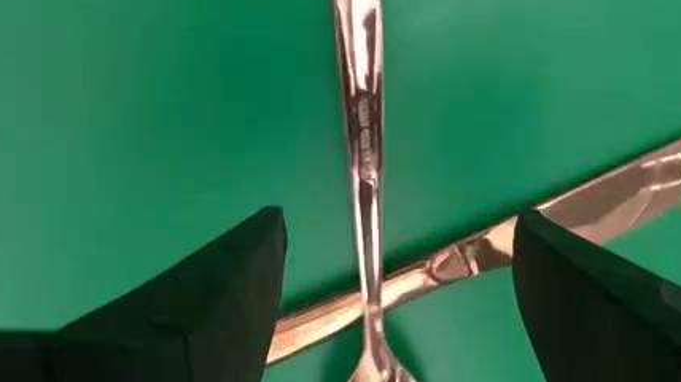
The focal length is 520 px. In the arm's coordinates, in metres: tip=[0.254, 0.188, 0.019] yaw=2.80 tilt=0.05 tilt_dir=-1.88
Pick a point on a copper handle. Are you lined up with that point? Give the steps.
Copper handle: at (358, 86)
Where the gripper would land: (391, 179)
Error right in the picture ≈ -0.009 m
Error up in the picture ≈ 0.024 m
Picture right, in the arm's axes = (cos(yaw), sin(yaw)) = (cos(2.80), sin(2.80)) = (-0.942, 0.335)
Picture up, in the arm's axes = (-sin(yaw), cos(yaw)) = (-0.335, -0.942)
Move = error right * picture right + error up * picture up = -0.009 * (-0.942, 0.335) + 0.024 * (-0.335, -0.942) = (0.000, -0.026) m
Goal = tip + move = (0.254, 0.188) + (0.000, -0.026) = (0.254, 0.162) m
Distance to move = sqrt(0.000^2 + (-0.026)^2) = 0.026 m
Lined up (within 0.02 m)? 0.026 >= 0.02, so no
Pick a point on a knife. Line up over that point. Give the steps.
Knife: at (665, 172)
Where the gripper would land: (391, 179)
Error right in the picture ≈ 0.072 m
Error up in the picture ≈ 0.000 m
Picture right, in the arm's axes = (cos(yaw), sin(yaw)) = (cos(2.80), sin(2.80)) = (-0.942, 0.335)
Picture up, in the arm's axes = (-sin(yaw), cos(yaw)) = (-0.335, -0.942)
Move = error right * picture right + error up * picture up = 0.072 * (-0.942, 0.335) + 0.000 * (-0.335, -0.942) = (-0.068, 0.024) m
Goal = tip + move = (0.254, 0.188) + (-0.068, 0.024) = (0.186, 0.212) m
Distance to move = sqrt((-0.068)^2 + 0.024^2) = 0.072 m
Lined up before moving (within 0.02 m)? 0.072 >= 0.02, so no
